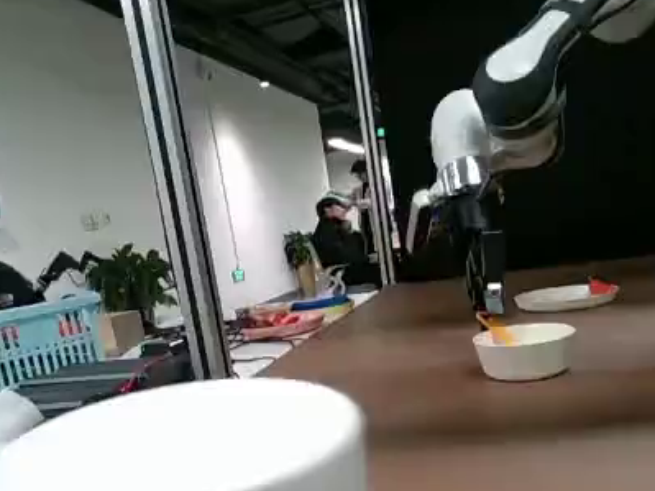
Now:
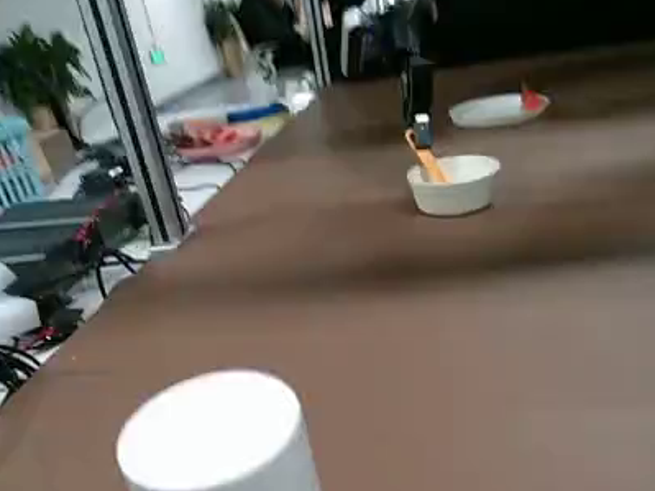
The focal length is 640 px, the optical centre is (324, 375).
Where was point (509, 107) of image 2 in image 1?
[577, 294]
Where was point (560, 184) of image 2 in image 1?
[644, 353]
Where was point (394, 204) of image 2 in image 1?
[459, 371]
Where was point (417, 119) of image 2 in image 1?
[489, 288]
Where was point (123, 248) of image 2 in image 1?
hidden
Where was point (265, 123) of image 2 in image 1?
[328, 311]
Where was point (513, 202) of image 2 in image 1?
[592, 369]
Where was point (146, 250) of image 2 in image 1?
hidden
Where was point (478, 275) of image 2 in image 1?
[559, 433]
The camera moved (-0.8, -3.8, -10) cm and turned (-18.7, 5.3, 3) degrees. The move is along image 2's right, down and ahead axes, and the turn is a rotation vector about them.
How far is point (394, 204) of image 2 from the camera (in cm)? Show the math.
Match in image 1: (459, 371)
Lens distortion: small
With the camera's turn undone = (459, 371) rotated by (18.7, -5.3, -3) degrees = (398, 150)
Shift in y = 150 - 204 = -54 px
Pixels from centre = 150 - 375 = -225 px
Depth = (focal length * move down - pixels from centre * move ahead) / shift = (640 * (-3.8) - (-225) * (-10)) / (-54) = (-2432 - 2250) / (-54) = -4682 / (-54) = 86.7 cm
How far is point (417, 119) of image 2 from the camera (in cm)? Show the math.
Match in image 1: (489, 288)
Lens distortion: small
With the camera's turn undone = (489, 288) rotated by (18.7, -5.3, -3) degrees = (430, 53)
Shift in y = 53 - 119 = -66 px
Pixels from centre = 53 - 375 = -322 px
Depth = (focal length * move down - pixels from centre * move ahead) / shift = (640 * (-3.8) - (-322) * (-10)) / (-66) = (-2432 - 3220) / (-66) = -5652 / (-66) = 85.6 cm
